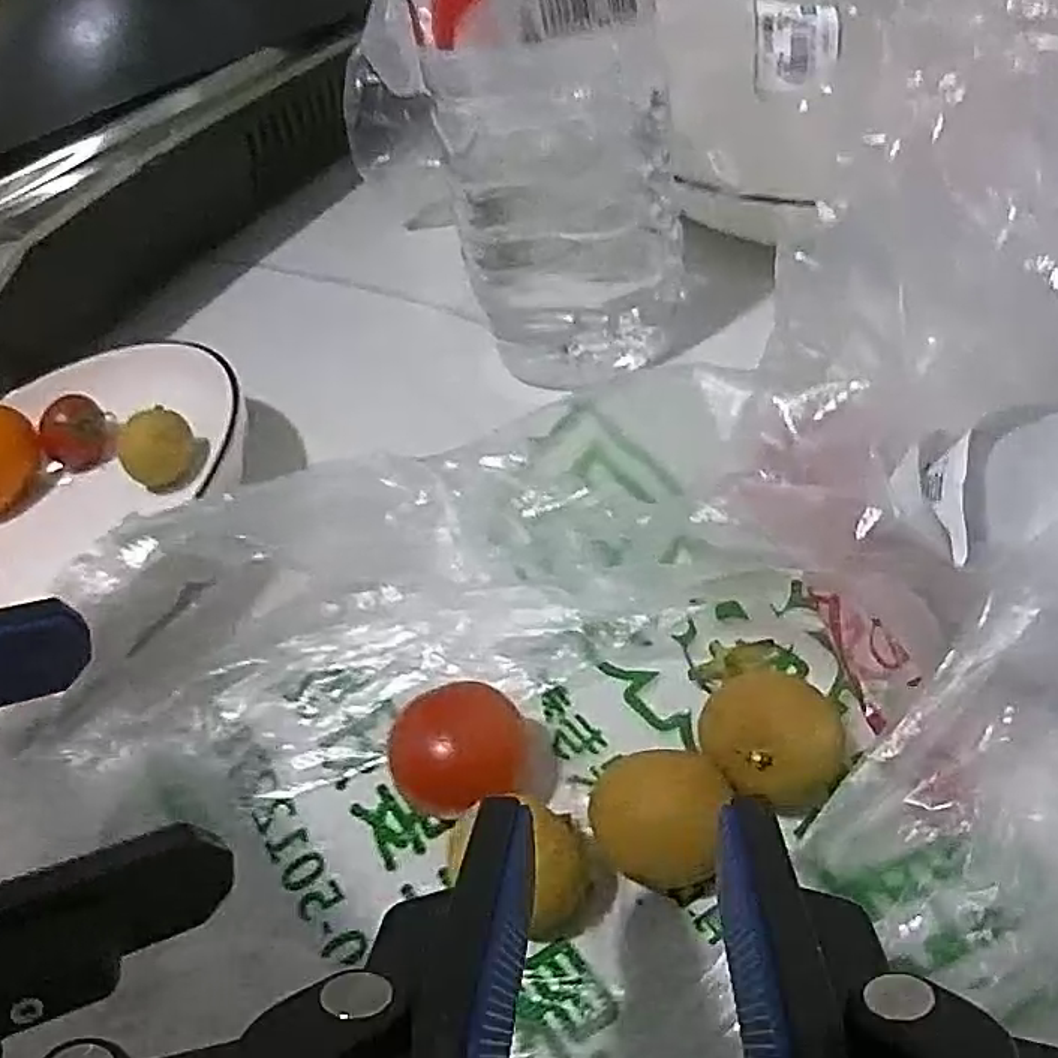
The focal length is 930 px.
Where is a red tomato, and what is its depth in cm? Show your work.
Pixel: (460, 745)
Endpoints: (391, 776), (520, 719)
Apparent size = sqrt((520 - 391)^2 + (776 - 719)^2) = 141 px
Physical size: about 2.7 cm
Depth = focal length * physical size / apparent size = 930 * 2.7 / 141 = 17.8 cm
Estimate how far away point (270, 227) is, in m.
0.441
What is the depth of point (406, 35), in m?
0.293
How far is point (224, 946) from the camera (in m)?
0.164
